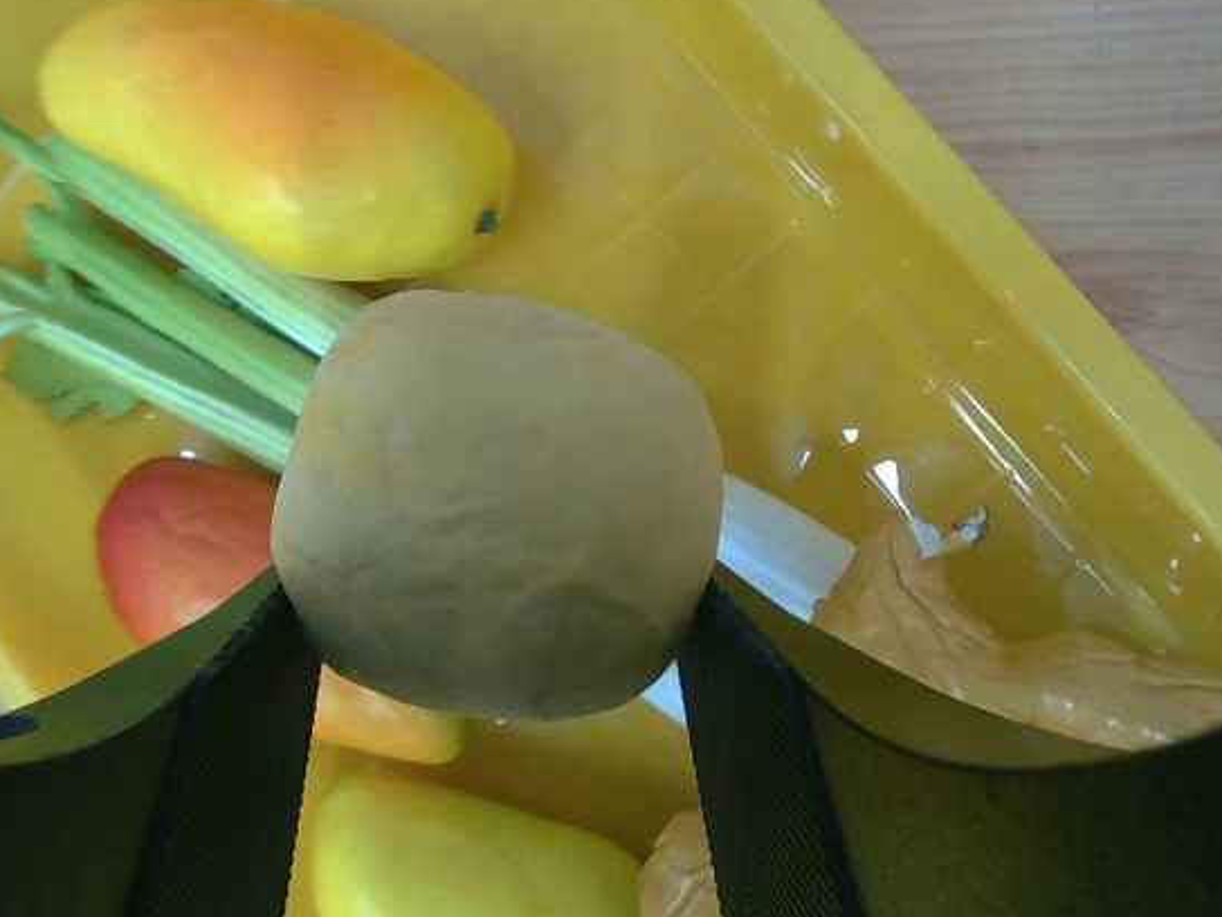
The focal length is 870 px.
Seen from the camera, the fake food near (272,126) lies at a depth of 7.6 in.
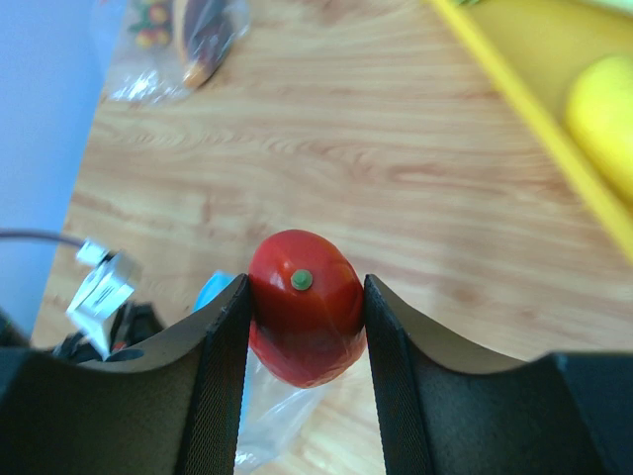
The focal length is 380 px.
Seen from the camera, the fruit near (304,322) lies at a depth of 5.0 in.
